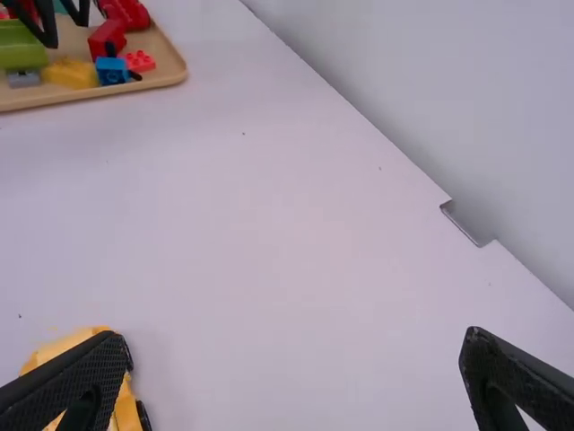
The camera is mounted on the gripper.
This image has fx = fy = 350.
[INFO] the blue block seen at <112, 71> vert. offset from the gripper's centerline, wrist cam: Up: 2.0 inches
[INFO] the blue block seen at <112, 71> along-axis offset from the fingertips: 15.1 inches
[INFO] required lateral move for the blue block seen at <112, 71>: Left
